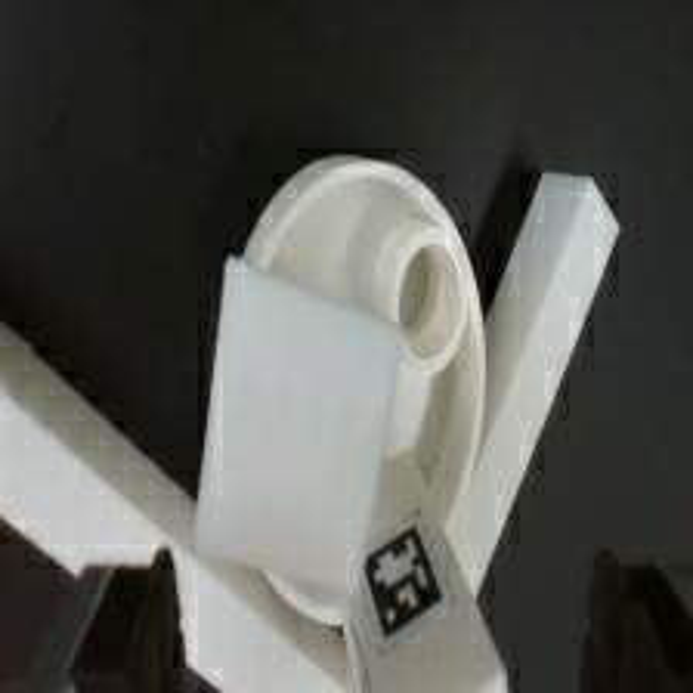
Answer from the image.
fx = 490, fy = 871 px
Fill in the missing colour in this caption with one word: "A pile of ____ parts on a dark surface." White
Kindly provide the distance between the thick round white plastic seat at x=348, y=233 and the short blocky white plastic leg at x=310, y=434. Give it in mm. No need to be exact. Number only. 99
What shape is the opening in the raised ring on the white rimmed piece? The opening is round.
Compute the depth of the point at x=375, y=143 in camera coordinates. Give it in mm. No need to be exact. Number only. 202
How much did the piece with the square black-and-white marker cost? The photo can't tell us what that piece cost.
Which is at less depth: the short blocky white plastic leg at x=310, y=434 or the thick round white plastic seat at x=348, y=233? short blocky white plastic leg
